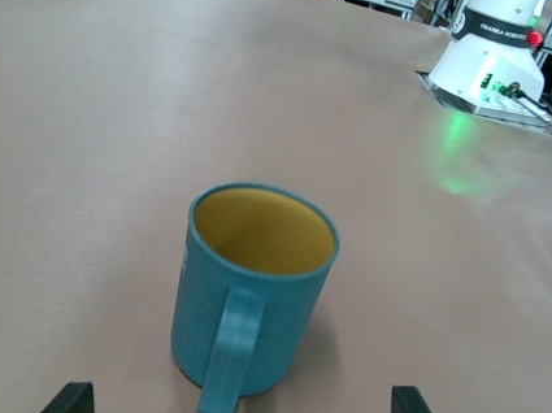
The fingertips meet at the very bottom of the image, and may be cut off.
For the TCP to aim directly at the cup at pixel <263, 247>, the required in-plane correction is 0.2 centimeters right and 2.3 centimeters up.
